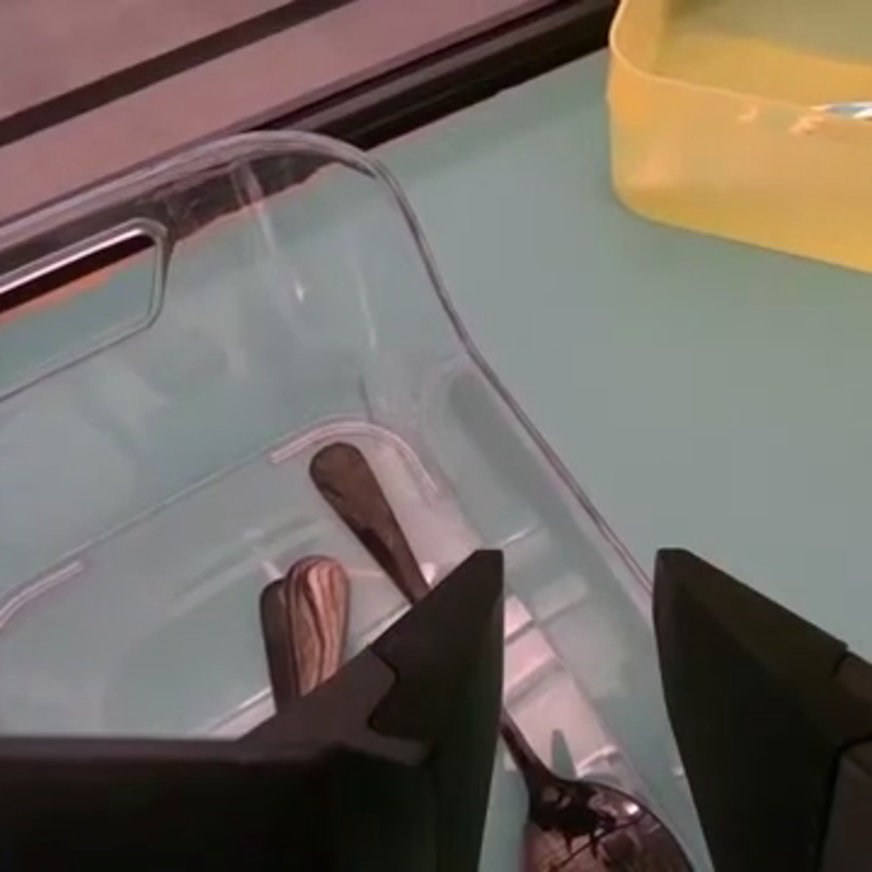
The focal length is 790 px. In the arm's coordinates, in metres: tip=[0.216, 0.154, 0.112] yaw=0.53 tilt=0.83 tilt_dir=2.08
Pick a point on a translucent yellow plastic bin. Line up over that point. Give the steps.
Translucent yellow plastic bin: at (865, 194)
Where the gripper would land: (534, 716)
Gap right in the image ≈ 0.107 m
Gap up in the image ≈ 0.152 m
Image right, in the arm's axes = (cos(yaw), sin(yaw)) = (cos(0.53), sin(0.53)) = (0.863, 0.506)
Image up, in the arm's axes = (-sin(yaw), cos(yaw)) = (-0.506, 0.863)
Move = gap right · image right + gap up · image up = 0.107 · (0.863, 0.506) + 0.152 · (-0.506, 0.863) = (0.015, 0.185) m
Target = tip + move = (0.216, 0.154) + (0.015, 0.185) = (0.231, 0.339) m
Distance to move = √(0.015² + 0.185²) = 0.186 m
Lined up already (within 0.02 m)? 0.186 ≥ 0.02, so no
